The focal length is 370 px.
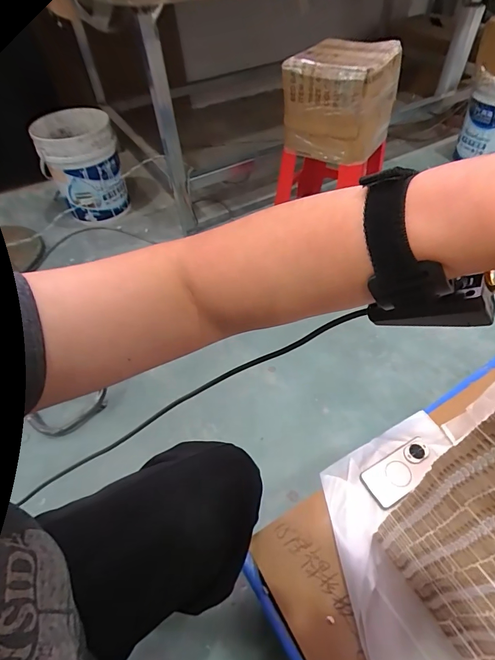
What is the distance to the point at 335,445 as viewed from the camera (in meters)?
0.96

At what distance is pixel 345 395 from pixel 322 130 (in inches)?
32.87

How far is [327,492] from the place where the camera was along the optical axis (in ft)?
2.47

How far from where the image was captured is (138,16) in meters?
0.97

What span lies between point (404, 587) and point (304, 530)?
7.45 inches

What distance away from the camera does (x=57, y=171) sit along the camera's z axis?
4.909ft

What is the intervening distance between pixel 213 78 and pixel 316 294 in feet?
8.10

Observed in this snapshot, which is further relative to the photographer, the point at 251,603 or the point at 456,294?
the point at 251,603

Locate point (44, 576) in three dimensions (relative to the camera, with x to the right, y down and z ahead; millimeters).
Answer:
(-139, 170, 259)

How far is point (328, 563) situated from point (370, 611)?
92 mm

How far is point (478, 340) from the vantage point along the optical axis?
1130mm

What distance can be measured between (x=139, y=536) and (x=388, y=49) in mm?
1462

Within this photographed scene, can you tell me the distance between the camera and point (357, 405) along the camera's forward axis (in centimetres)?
102.3

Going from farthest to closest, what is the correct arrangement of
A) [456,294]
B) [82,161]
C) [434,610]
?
[82,161] → [434,610] → [456,294]

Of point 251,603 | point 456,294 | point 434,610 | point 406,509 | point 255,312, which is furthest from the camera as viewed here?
point 251,603

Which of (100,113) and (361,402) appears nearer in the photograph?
(361,402)

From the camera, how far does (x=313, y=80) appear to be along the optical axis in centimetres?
108.1

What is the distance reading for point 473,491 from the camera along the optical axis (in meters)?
0.39

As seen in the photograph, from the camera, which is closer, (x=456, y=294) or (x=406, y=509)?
(x=456, y=294)

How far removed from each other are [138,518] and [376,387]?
83.5 centimetres

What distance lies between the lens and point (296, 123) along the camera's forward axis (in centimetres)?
122.9

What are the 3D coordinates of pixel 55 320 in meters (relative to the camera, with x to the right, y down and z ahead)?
(-0.117, -0.006, 0.228)

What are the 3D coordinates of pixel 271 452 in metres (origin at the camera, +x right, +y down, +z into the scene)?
(0.063, 0.318, 0.967)
